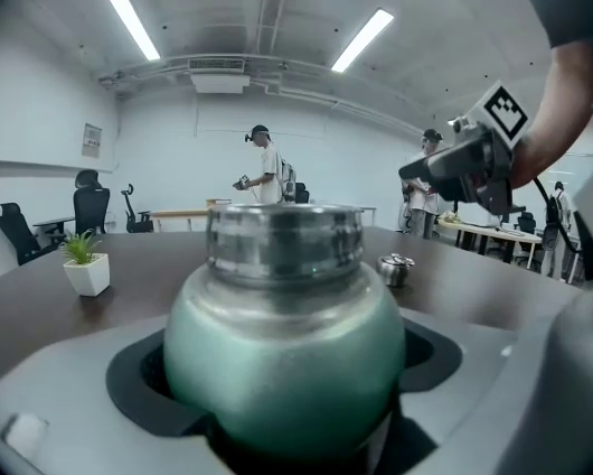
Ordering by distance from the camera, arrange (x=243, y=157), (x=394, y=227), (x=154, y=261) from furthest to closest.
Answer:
(x=394, y=227), (x=243, y=157), (x=154, y=261)

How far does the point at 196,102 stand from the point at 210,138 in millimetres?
860

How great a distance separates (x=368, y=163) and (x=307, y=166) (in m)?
1.61

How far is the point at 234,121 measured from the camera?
278.2cm

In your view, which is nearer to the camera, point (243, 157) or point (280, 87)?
point (280, 87)

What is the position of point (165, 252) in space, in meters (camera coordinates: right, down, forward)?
(-0.300, 0.037, 0.330)

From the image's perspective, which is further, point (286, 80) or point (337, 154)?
point (337, 154)

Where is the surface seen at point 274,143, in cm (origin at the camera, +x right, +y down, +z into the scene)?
(-44.5, -187.8, 309.4)

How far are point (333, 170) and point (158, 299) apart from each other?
3851 mm

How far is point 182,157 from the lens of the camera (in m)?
2.70

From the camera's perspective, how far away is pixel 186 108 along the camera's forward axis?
2448mm

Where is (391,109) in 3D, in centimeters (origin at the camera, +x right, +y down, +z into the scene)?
(238.2, -321.4, 324.1)

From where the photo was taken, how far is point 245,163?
305.1cm

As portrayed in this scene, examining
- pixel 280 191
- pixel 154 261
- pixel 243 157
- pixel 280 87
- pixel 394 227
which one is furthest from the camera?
pixel 394 227

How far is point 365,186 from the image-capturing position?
3.84m

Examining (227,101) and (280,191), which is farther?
(227,101)

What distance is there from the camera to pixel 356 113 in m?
3.00

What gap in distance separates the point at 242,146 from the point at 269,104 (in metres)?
1.05

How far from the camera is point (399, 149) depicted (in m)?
3.86

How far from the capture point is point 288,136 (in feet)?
10.23

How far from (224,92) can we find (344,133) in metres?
2.67

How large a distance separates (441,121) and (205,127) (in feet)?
21.28

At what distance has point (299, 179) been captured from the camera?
3.40 meters
